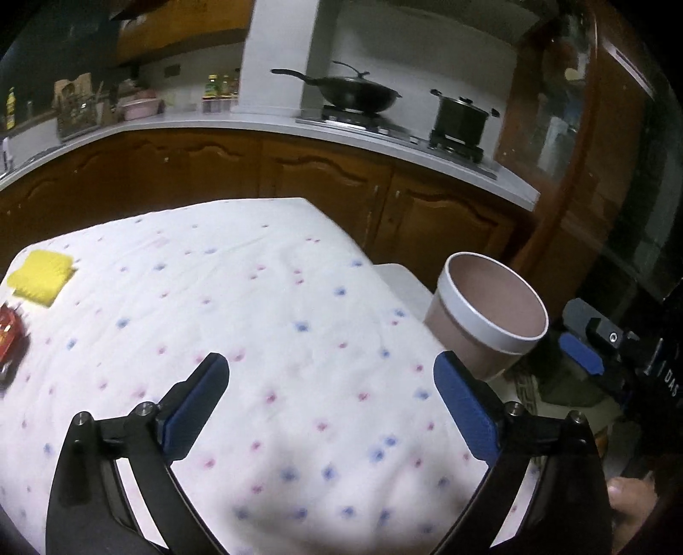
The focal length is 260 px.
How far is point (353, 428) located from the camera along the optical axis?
0.19 metres

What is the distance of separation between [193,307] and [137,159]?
4.133 ft

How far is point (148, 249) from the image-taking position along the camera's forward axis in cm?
32.4

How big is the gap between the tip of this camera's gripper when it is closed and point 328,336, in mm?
137

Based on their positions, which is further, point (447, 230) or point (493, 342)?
point (447, 230)

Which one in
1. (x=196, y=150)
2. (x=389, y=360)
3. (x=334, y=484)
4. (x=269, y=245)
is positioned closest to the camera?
(x=334, y=484)

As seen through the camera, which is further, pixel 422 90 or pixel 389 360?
pixel 422 90

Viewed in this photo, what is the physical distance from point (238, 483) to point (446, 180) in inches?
33.36

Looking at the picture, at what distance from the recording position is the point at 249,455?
16.0 centimetres

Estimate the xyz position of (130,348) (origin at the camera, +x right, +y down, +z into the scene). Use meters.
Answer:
(-0.199, 0.067, 0.203)

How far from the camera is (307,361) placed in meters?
0.24

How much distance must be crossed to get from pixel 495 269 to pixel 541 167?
68.8 centimetres

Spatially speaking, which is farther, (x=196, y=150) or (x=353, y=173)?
(x=196, y=150)

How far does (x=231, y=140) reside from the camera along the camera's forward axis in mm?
833

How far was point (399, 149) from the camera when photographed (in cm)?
68.9

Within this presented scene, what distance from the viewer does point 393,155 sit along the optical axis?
705 millimetres

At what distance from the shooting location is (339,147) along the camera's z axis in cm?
75.5

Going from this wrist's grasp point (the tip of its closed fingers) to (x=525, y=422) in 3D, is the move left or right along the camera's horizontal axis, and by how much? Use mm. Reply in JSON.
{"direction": "right", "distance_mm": 61}

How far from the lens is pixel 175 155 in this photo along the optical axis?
36.00 inches

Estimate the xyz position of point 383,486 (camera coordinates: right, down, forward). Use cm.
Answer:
(4.1, 15.6, 15.2)

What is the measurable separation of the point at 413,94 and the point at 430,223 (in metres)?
0.74

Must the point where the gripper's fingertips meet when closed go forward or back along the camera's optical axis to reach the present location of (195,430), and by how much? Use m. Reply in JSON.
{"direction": "back", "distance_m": 0.056}

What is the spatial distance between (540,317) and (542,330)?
44 mm

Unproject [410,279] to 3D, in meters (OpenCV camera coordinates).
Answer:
(0.239, -0.005, 0.747)

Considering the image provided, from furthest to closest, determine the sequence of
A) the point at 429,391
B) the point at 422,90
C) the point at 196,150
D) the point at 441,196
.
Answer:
1. the point at 422,90
2. the point at 196,150
3. the point at 441,196
4. the point at 429,391

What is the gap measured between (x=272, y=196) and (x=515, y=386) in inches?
56.76

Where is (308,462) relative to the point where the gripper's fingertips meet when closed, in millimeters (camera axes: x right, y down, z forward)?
(-15, 101, 33)
